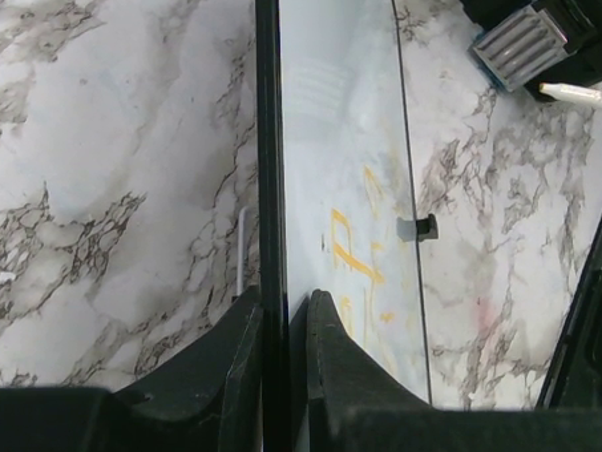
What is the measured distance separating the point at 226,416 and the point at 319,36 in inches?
5.51

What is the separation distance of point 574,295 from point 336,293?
46.1cm

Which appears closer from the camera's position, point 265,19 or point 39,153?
point 265,19

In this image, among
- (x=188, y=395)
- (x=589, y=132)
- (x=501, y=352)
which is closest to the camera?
(x=188, y=395)

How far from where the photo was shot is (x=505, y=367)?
1.515 ft

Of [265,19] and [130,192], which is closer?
[265,19]

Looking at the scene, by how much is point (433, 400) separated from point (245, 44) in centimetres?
31.6

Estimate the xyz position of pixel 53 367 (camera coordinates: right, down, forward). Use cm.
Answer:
(-13.6, 7.8, 28.5)

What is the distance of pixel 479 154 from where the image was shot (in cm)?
51.0

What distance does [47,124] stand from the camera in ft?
1.029

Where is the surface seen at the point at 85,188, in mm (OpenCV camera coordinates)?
(-130, -23, 316)

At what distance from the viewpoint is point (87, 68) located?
0.334 m

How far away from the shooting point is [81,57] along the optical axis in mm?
334

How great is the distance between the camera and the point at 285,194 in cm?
13.7

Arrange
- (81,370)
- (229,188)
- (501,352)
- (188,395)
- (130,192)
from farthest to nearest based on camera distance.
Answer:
(501,352), (229,188), (130,192), (81,370), (188,395)

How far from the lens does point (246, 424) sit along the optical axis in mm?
99

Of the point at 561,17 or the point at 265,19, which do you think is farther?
the point at 561,17

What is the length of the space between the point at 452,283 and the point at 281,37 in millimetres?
353

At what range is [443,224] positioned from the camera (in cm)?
46.3

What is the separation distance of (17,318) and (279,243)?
0.218 metres

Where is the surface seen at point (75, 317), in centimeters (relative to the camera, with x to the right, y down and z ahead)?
(-12.9, 5.2, 29.6)

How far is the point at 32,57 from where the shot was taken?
1.045 ft

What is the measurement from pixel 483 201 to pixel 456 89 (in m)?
0.115
